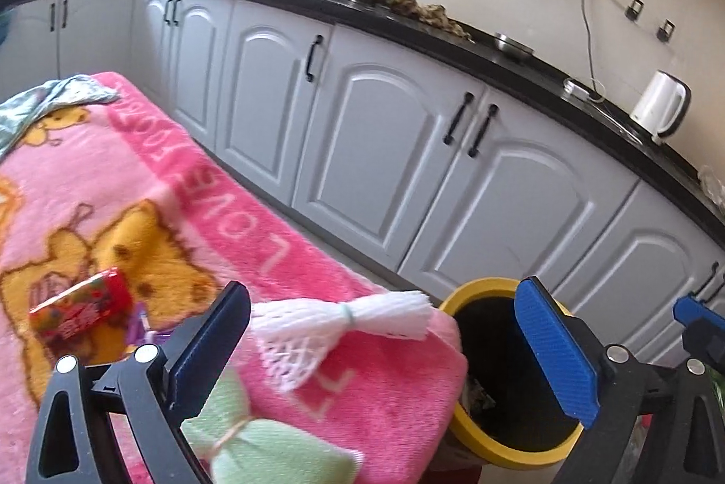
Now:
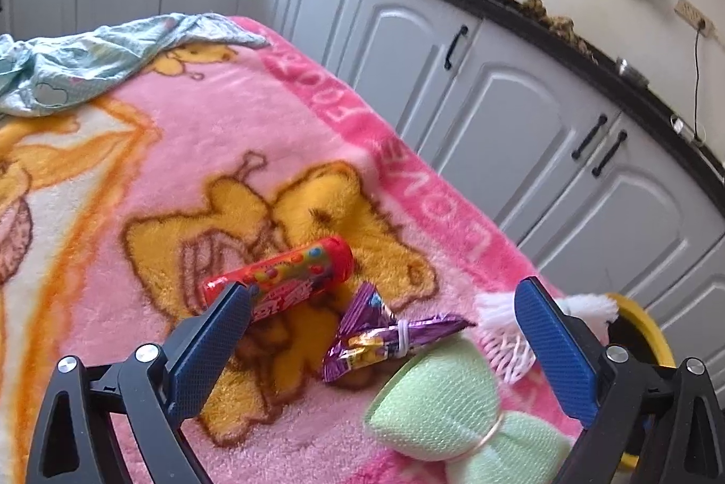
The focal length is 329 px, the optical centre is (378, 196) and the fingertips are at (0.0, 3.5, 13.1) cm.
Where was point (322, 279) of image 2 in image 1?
[103, 302]
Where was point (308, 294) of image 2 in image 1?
[97, 315]
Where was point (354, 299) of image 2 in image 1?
[133, 318]
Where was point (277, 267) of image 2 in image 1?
[70, 295]
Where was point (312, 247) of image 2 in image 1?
[95, 277]
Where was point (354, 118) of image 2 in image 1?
[170, 155]
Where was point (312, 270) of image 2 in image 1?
[93, 295]
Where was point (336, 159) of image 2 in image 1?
[144, 197]
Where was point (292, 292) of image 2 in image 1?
[82, 314]
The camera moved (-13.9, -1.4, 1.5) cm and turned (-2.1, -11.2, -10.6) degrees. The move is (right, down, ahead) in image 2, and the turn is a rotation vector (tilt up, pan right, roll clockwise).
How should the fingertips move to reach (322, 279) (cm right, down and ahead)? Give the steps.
Same point in image 1: (103, 302)
Lens distortion: too large to triangulate
Depth ≈ 18.9 cm
Right of the camera ≈ -3.3 cm
Down from the camera ≈ 4.9 cm
From the fingertips = (right, down, depth) - fingertips = (-3.3, 4.9, 18.9) - (0.0, 3.5, 13.1) = (-3.3, 1.4, 5.8) cm
Between the fingers? no
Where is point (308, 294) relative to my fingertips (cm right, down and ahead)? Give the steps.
Same point in image 1: (97, 315)
Lens distortion: too large to triangulate
Depth ≈ 18.5 cm
Right of the camera ≈ -4.1 cm
Down from the camera ≈ 5.8 cm
From the fingertips = (right, down, depth) - fingertips = (-4.1, 5.8, 18.5) - (0.0, 3.5, 13.1) = (-4.1, 2.3, 5.4) cm
Between the fingers? no
